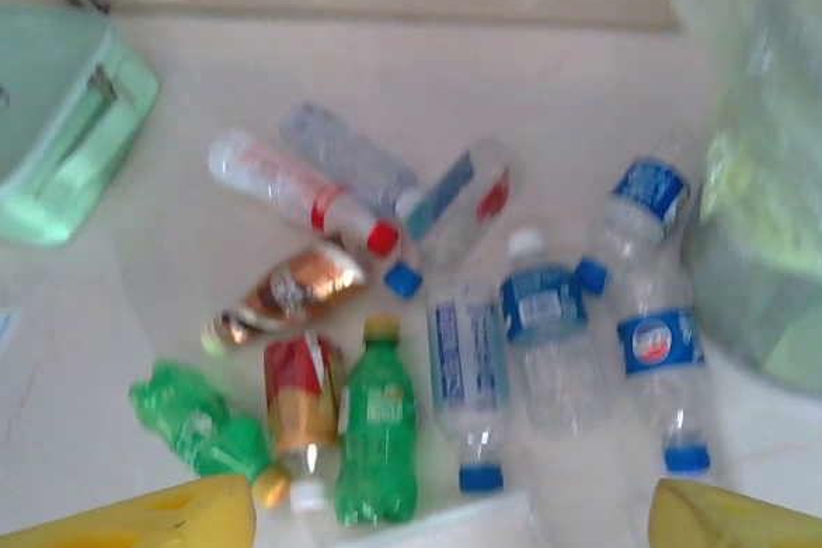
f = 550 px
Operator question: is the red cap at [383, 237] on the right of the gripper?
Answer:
nope
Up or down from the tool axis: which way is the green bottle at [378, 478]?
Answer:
down
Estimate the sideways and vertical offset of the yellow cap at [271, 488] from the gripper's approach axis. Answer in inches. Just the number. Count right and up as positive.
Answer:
[-5.3, -9.4]
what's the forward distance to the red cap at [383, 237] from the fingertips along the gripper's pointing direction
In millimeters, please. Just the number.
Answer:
406
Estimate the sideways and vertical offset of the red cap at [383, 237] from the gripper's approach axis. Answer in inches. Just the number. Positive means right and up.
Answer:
[-2.4, -3.8]
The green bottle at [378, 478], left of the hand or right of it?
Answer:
left
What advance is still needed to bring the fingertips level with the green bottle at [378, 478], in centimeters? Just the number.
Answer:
22.7
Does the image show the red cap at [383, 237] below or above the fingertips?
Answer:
above
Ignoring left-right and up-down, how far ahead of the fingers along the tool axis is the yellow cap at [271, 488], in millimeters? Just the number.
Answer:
240
